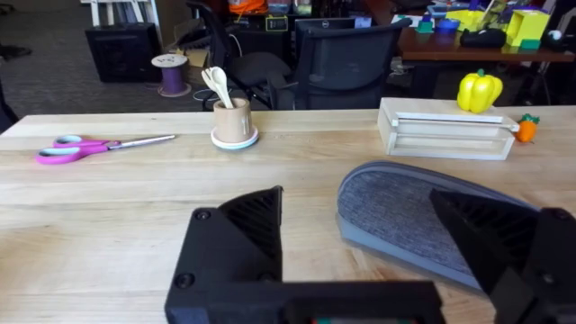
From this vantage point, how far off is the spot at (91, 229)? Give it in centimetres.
Approximately 39.0cm.
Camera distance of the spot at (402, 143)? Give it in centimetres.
Roughly 52.6cm from the viewpoint.
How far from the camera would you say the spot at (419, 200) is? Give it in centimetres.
It's roughly 33.9cm from the lens.
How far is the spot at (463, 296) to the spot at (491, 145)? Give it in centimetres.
That's roughly 29.6cm.
